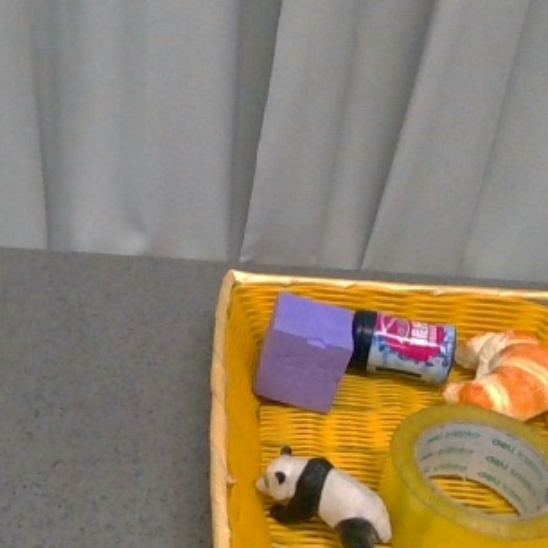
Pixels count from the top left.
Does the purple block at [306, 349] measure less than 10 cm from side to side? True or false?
true
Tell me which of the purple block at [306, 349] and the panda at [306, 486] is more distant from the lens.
the purple block
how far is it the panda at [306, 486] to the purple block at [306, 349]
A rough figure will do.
5 in
